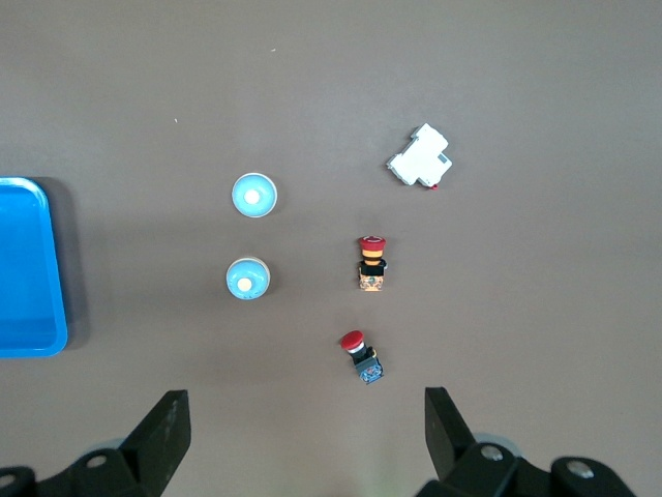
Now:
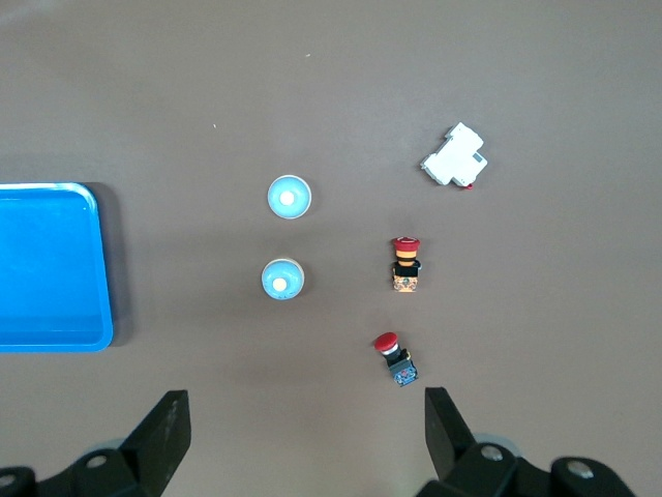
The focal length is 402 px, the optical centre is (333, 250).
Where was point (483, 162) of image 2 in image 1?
[448, 162]
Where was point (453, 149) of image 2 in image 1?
[419, 150]
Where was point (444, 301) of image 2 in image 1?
[409, 300]
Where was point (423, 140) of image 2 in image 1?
[389, 140]
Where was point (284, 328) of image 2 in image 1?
[250, 328]
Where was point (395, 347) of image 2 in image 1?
[361, 345]
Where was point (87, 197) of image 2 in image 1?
[36, 193]
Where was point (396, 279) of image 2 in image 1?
[362, 278]
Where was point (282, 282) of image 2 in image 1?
[247, 281]
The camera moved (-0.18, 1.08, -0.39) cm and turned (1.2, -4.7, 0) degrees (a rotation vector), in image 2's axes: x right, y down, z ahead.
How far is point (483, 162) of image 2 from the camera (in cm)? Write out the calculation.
Match in image 1: (448, 162)
Lens distortion: small
With the camera's turn undone = (448, 162) rotated by (-1.2, 4.7, 0) degrees = (484, 169)
Disparity in y = 169 − 162 = 7 px, too small to triangulate
Depth by eye ≈ 54.4 cm
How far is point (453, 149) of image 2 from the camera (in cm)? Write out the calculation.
Match in image 1: (419, 150)
Lens distortion: small
With the camera's turn undone = (419, 150) rotated by (-1.2, 4.7, 0) degrees = (454, 157)
Disparity in y = 157 − 149 = 8 px, too small to triangulate
Depth by eye ≈ 54.4 cm
